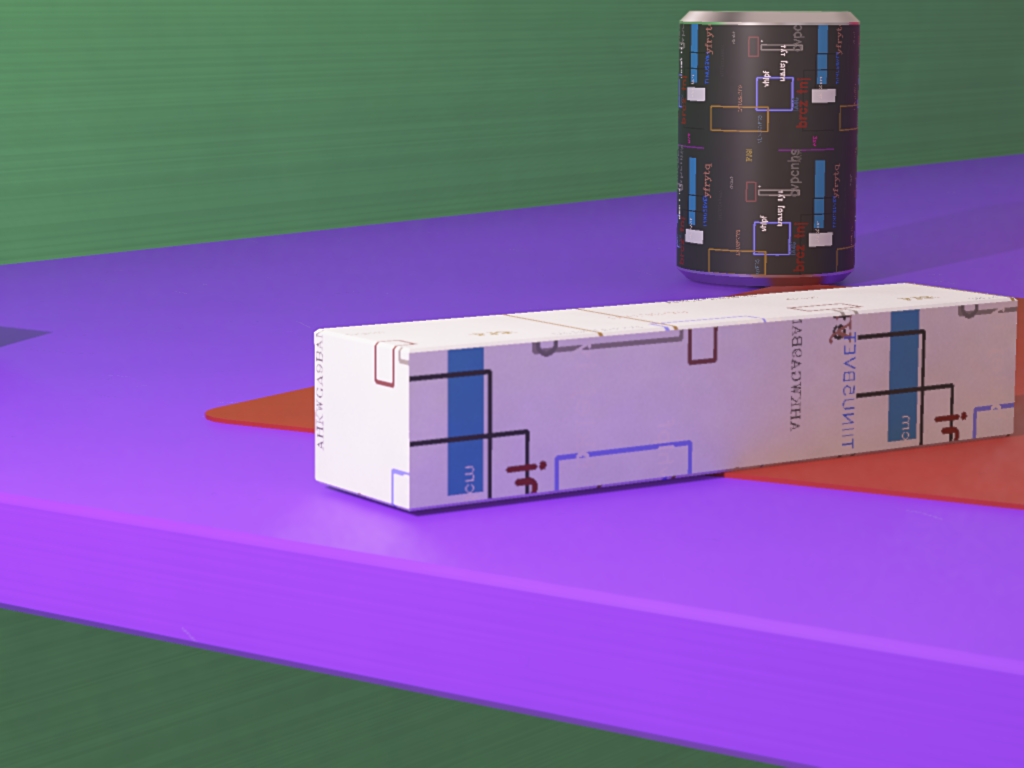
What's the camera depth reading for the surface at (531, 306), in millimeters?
~1013 mm
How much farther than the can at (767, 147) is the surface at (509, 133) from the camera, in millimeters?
~389 mm
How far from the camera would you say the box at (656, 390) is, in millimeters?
~644 mm
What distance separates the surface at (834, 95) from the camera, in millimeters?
~1066 mm
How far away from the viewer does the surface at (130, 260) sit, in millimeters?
~1178 mm
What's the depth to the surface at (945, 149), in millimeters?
~1867 mm
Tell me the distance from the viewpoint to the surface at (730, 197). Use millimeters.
~1067 mm
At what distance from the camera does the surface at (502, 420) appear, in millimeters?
~619 mm
